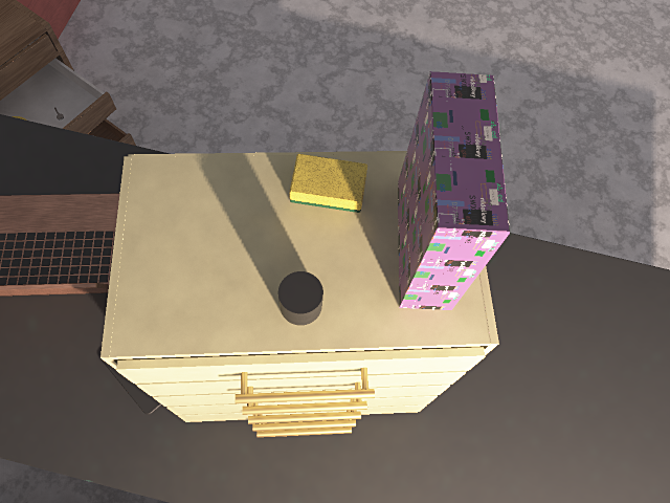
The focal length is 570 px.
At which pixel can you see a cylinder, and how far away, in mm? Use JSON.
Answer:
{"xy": [300, 298], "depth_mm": 621}

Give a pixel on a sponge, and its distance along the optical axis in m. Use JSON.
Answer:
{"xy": [328, 182], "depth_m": 0.702}

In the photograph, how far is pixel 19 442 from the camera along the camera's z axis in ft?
3.265

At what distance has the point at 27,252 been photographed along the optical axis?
3.695ft

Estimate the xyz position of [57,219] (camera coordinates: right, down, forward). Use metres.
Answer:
(-0.563, -0.065, 1.159)

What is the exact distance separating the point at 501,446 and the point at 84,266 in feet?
2.820

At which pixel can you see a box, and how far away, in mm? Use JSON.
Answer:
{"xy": [450, 192], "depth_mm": 492}

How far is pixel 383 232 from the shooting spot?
0.706 m

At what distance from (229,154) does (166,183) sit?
8.8 cm

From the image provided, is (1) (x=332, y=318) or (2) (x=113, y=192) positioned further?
(2) (x=113, y=192)

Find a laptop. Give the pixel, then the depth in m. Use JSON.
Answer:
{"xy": [57, 243], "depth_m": 1.137}

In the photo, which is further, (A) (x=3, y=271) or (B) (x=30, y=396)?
(A) (x=3, y=271)

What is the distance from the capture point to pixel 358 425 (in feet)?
3.397

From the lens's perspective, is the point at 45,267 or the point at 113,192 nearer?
the point at 45,267

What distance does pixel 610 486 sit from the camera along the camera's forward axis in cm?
101.5

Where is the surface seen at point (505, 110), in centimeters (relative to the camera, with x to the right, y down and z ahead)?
(67.1, -55.5, 225.6)

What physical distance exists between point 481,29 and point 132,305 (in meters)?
2.206

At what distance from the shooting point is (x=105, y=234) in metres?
1.150

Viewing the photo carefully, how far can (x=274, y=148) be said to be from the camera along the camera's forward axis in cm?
212.9

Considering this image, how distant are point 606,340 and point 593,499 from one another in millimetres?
299

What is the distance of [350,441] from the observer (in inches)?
40.30
